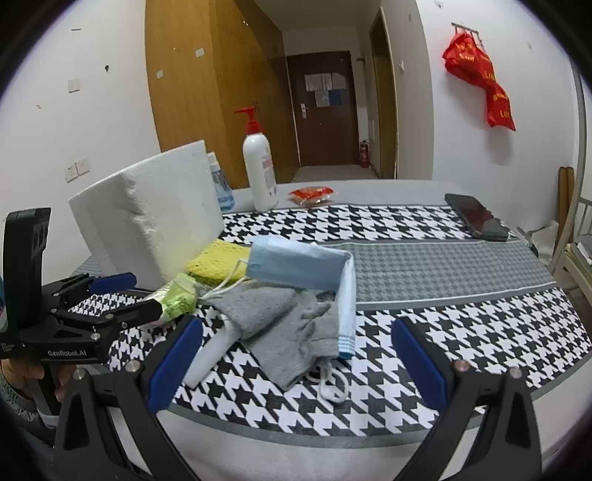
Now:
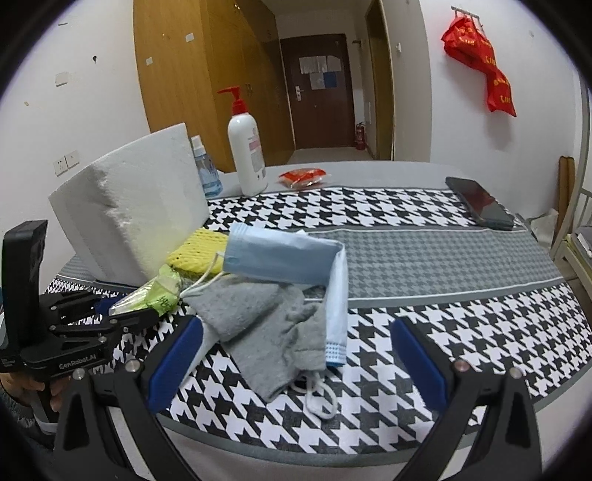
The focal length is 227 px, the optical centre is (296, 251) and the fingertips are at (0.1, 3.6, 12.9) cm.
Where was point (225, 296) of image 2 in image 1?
[247, 298]
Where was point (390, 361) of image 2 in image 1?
[393, 355]
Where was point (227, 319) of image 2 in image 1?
[249, 317]
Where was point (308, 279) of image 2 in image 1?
[320, 285]
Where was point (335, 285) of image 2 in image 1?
[344, 289]
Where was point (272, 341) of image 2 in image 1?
[289, 338]
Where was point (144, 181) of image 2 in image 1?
[167, 192]
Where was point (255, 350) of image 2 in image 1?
[274, 346]
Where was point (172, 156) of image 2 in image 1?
[192, 171]
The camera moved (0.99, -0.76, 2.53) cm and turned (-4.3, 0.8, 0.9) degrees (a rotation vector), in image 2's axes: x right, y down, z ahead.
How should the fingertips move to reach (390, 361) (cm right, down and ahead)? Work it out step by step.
Same point in image 1: (393, 355)
Lens distortion: large, but it mostly cancels out here
Without the rotation = (393, 355) rotated by (4.3, -0.8, -0.9) degrees = (388, 333)
Disparity in y = 333 - 361 = -28 px
Pixels from centre = 333 - 251 = 82 px
Depth = (focal length · move down - pixels from centre · move ahead) / disparity = (227 · (-0.76) - 82 · 2.53) / (-28) = (-172.52 - 207.46) / (-28) = -379.98 / (-28) = 13.6 cm
Right of the camera ≈ 6.6 cm
Down from the camera ≈ 7.7 cm
Offset = (right, down, depth) - fingertips = (6.6, 7.7, 13.6) - (0.1, 3.6, 12.9) = (6.5, 4.1, 0.7) cm
Between the fingers? no
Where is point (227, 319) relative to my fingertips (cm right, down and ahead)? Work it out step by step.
Same point in image 1: (249, 317)
Lens distortion: too large to triangulate
Depth ≈ 14.5 cm
Right of the camera ≈ -4.7 cm
Down from the camera ≈ 4.6 cm
Offset = (right, down, depth) - fingertips = (-4.7, 4.6, 14.5) - (0.1, 3.6, 12.9) = (-4.8, 1.0, 1.6) cm
Between the fingers? maybe
